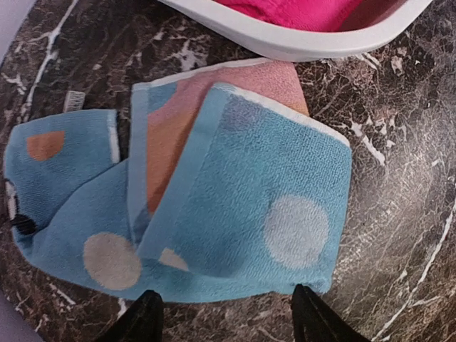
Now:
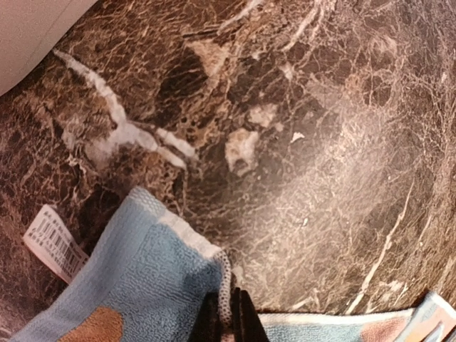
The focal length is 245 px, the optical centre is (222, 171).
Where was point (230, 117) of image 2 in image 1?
[390, 50]
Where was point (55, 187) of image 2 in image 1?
[313, 73]
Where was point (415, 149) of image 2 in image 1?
out of view
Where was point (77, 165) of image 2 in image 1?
[326, 63]
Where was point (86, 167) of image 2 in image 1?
[331, 64]
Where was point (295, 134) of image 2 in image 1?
[416, 61]
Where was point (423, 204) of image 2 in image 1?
out of view
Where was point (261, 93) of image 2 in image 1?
[399, 42]
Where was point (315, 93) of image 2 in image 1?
[420, 44]
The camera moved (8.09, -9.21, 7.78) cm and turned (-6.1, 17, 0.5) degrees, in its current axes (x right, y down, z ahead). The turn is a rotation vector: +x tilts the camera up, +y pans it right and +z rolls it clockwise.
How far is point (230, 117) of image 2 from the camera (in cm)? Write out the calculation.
Match in image 1: (390, 50)
Lens distortion: too large to triangulate
Estimated depth ≈ 8.5 cm
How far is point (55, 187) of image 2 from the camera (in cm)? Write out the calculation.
Match in image 1: (313, 73)
Lens distortion: too large to triangulate
Estimated depth ≈ 8.0 cm
